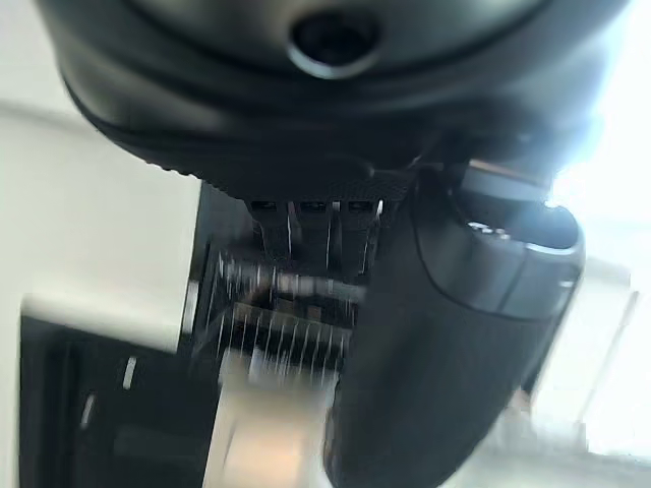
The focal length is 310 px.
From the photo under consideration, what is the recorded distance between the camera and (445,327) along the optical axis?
0.060 metres

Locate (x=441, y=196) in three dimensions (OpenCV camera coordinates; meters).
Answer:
(0.018, -0.011, 0.056)

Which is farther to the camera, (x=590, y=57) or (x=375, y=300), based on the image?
(x=375, y=300)

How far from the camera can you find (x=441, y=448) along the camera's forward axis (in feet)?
0.243

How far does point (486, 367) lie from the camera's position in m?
0.062

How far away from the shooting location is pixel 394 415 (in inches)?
2.85

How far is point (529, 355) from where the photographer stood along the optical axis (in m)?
0.062

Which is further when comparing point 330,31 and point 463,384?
point 463,384

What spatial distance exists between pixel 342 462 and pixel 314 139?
8.7 centimetres

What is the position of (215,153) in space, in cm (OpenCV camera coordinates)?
(-2.3, -1.9, 5.7)

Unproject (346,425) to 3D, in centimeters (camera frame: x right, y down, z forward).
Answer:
(0.1, 4.5, 8.3)

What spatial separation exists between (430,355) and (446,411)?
0.016 metres

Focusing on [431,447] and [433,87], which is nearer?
[433,87]

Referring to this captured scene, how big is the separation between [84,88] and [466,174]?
6.5cm

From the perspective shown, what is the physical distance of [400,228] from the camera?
2.41 inches

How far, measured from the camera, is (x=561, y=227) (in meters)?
0.056

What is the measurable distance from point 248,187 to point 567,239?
6.8 centimetres

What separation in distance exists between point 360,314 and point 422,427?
2.9 cm

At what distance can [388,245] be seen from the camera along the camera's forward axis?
0.215 feet

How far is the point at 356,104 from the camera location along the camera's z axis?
47 millimetres
